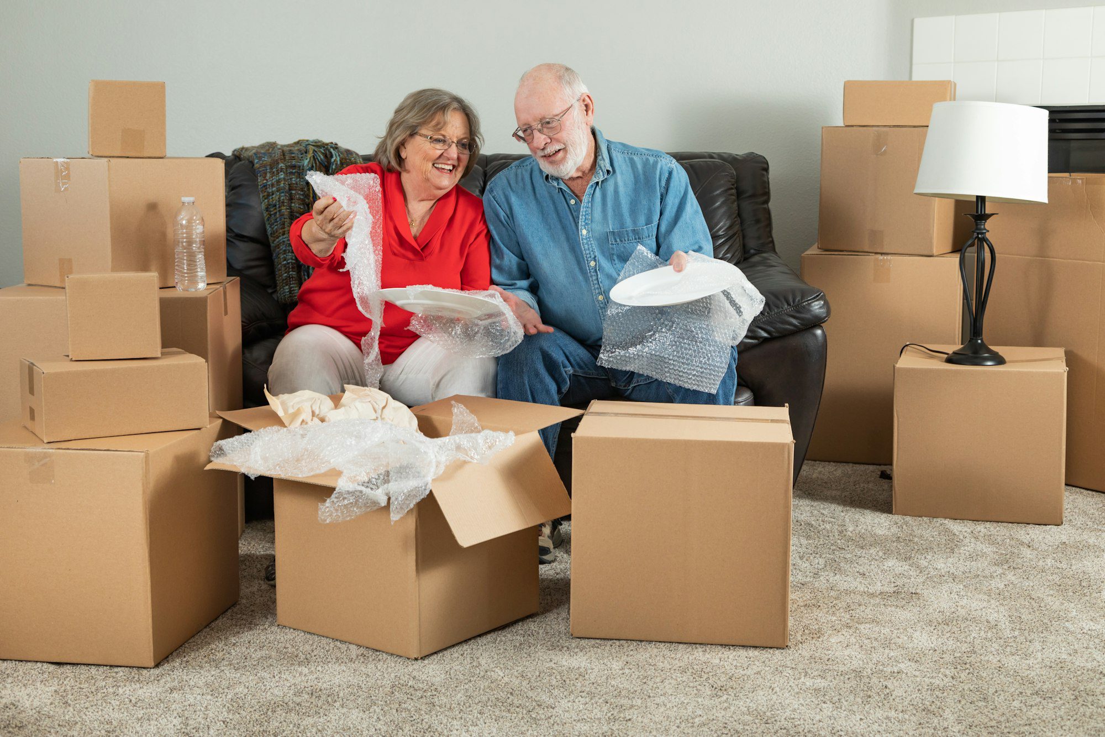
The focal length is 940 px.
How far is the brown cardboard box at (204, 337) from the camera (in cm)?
196.8
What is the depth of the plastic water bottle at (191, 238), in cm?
200.2
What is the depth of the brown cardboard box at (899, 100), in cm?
269.5
